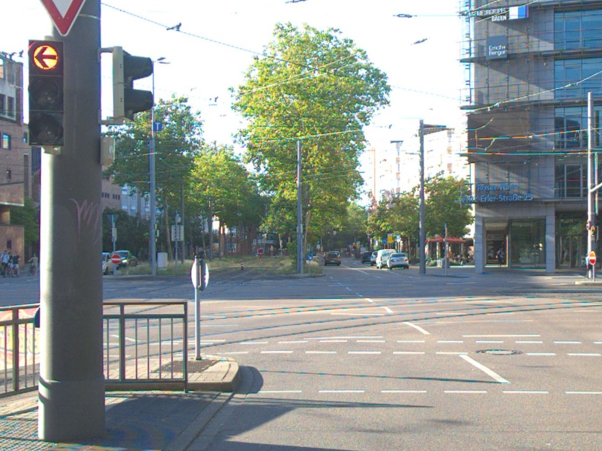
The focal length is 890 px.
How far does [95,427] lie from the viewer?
7.45 metres

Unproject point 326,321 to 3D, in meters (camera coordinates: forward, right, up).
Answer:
(20.81, 0.61, -2.15)

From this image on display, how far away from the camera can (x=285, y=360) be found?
13.0m

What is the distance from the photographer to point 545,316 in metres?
20.9

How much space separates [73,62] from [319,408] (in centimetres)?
390

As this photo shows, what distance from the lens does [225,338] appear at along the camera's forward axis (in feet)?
55.4

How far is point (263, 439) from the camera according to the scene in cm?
732

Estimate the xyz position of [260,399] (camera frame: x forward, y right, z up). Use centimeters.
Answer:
(946, -43, -176)

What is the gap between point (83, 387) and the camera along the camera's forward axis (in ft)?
24.6

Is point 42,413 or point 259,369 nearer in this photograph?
point 42,413

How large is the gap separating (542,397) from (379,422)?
2350 mm

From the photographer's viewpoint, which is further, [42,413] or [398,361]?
[398,361]

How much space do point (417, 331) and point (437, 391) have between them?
761 cm

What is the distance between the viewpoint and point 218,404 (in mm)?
9157

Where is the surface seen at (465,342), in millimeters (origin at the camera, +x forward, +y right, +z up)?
(15319, 2866, -1951)

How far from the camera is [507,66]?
61.9 meters

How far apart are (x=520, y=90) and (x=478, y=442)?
5819 cm

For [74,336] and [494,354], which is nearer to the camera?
[74,336]

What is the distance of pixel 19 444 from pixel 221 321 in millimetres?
13464

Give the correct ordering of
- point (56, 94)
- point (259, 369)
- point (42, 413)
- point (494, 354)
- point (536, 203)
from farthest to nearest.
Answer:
point (536, 203) > point (494, 354) > point (259, 369) > point (42, 413) > point (56, 94)

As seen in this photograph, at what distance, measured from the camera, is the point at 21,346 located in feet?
30.9

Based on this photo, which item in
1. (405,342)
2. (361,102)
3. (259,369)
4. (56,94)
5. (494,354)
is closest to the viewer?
(56,94)

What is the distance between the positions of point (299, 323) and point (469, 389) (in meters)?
10.3
